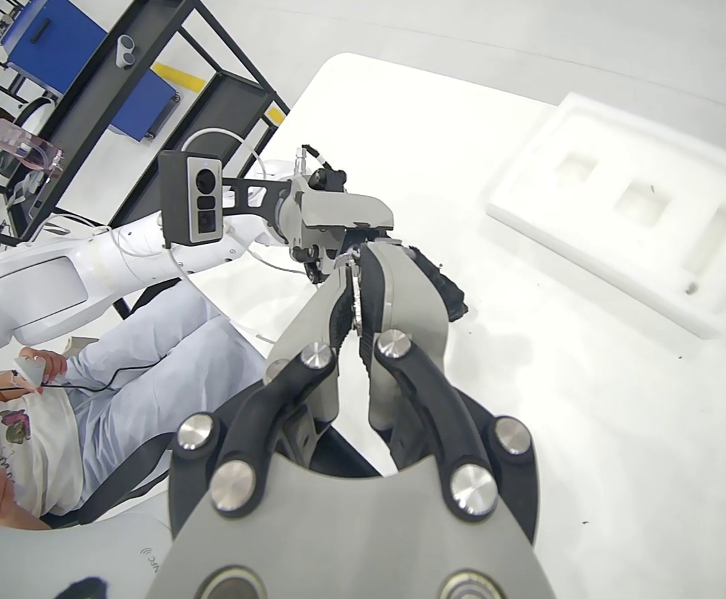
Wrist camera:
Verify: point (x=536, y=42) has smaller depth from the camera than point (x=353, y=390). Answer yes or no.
No
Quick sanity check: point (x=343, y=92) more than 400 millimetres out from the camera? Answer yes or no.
Yes
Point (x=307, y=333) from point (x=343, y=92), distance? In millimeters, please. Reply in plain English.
About 693 millimetres.
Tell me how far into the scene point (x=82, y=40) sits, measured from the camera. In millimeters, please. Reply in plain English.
It's 1348 millimetres away.
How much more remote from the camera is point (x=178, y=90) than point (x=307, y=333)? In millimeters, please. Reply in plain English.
About 1895 millimetres.
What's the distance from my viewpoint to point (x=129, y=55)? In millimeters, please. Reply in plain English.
Its depth is about 762 millimetres.
